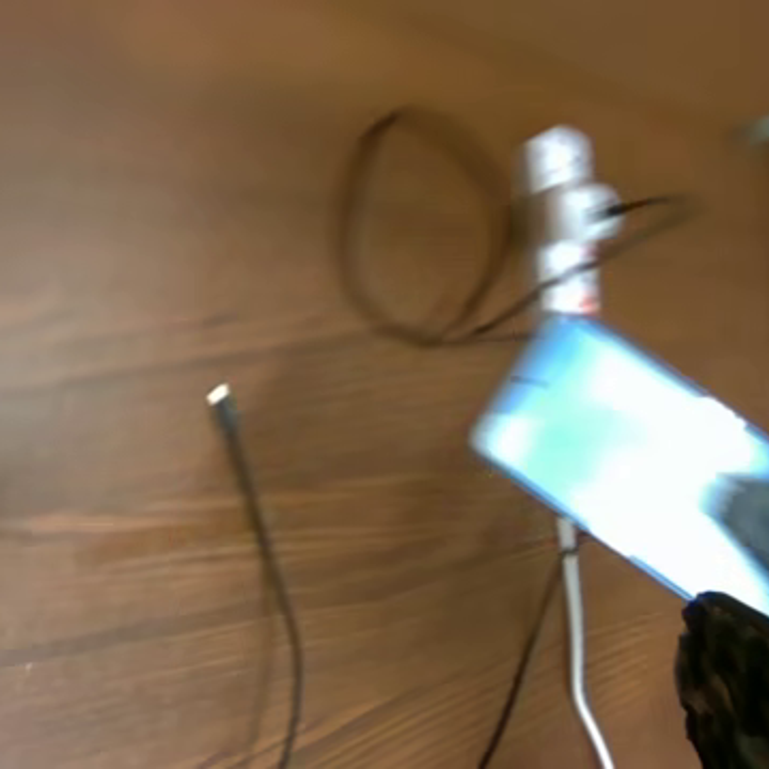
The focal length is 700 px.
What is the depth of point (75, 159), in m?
0.41
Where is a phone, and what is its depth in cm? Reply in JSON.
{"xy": [611, 436], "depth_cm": 28.4}
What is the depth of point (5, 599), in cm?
37.9
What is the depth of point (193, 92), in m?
0.46
